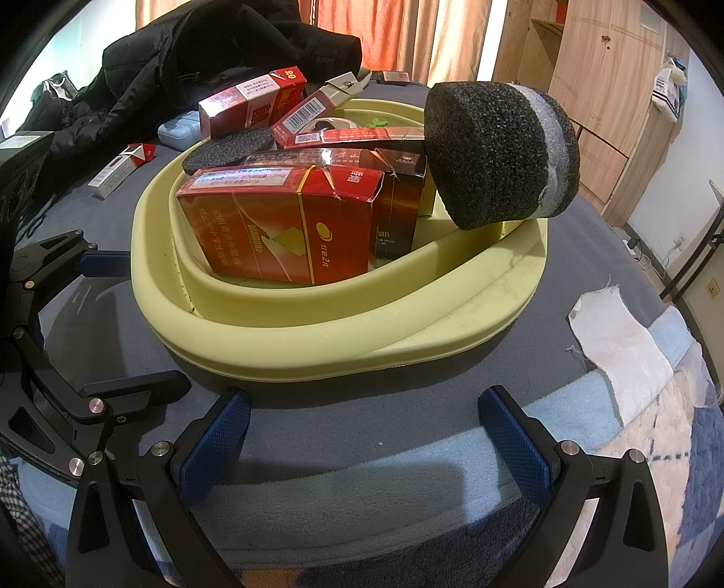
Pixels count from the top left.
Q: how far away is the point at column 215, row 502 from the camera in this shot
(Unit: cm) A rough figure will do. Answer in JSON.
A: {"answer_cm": 8}
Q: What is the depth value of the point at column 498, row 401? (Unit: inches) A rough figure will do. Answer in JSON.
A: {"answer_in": 4}
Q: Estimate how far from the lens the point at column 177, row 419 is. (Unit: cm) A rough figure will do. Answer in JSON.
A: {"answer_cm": 10}
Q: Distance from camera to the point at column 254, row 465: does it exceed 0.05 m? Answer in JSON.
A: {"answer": true}
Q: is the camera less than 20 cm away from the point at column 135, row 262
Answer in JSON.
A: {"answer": true}
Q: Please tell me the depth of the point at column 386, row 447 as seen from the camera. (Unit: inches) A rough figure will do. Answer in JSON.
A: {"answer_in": 4}
